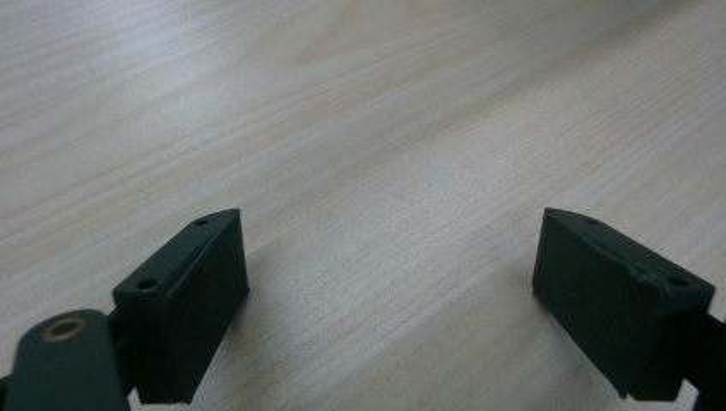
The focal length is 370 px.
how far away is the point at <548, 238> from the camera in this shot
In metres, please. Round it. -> 0.09 metres
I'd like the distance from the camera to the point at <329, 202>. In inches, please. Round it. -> 5 inches
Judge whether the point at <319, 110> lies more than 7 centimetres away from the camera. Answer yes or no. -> Yes
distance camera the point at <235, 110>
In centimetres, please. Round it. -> 14 centimetres
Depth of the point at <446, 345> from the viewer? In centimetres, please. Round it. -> 10 centimetres
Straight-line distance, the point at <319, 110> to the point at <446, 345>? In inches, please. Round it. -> 4 inches
